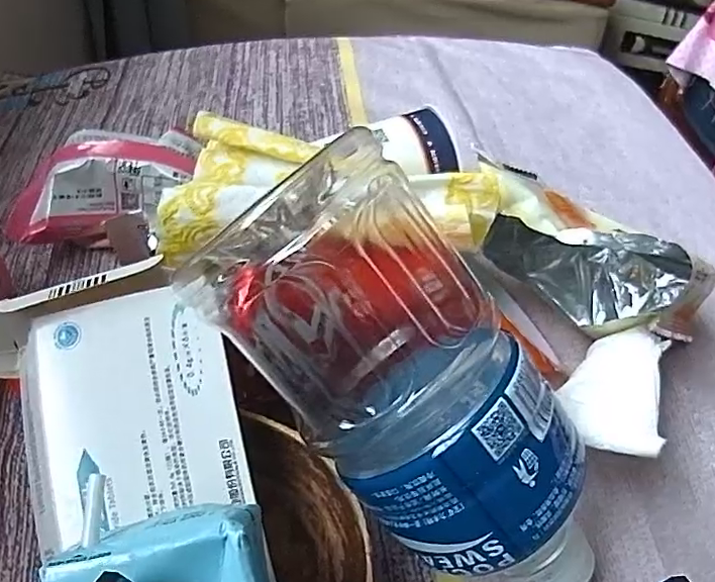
Input: is pixel (314, 269) closer than 60 millimeters to the camera
Yes or no?
Output: No.
Input: Give me the range from the camera to pixel (613, 511). No need to be exact.
Output: Around 218 millimeters.
Input: Pixel (574, 38) and pixel (207, 270): which of them is farther from the lens?
Output: Pixel (574, 38).
Input: Checking: how far is pixel (395, 109) from my camera right now? No need to be exact.
Output: Around 413 millimeters.
Input: Is the separation between pixel (323, 291) and the camera under 100 millimeters? Yes or no?
Output: No.
Input: What is the distance between the camera and pixel (117, 391)? No need to be exact.
Output: Around 175 millimeters.
